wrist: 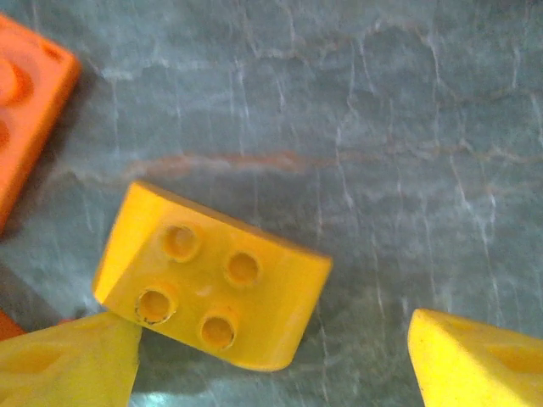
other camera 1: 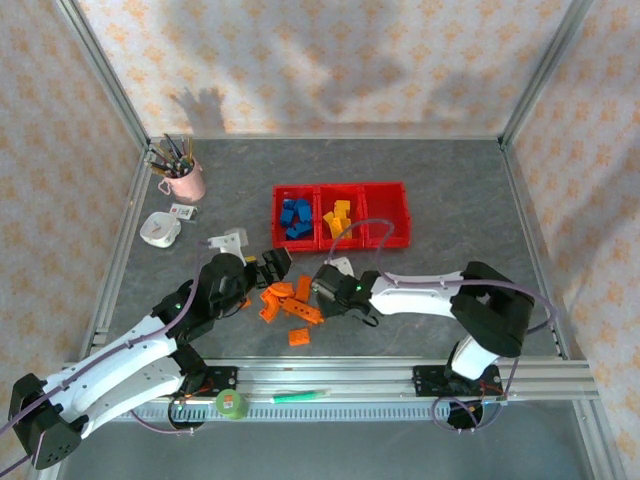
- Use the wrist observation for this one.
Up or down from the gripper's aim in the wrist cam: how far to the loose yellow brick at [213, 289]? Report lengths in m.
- Up by 0.017 metres.
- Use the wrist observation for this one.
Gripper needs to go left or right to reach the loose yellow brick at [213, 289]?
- Left.
